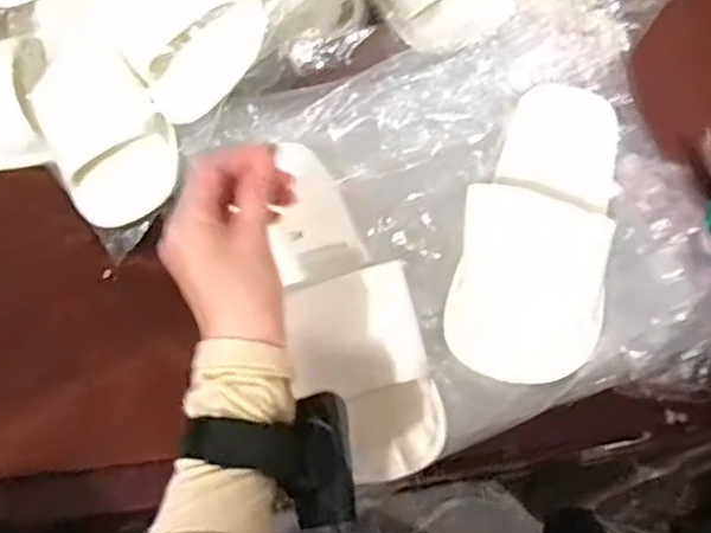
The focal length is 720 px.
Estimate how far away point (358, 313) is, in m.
0.497
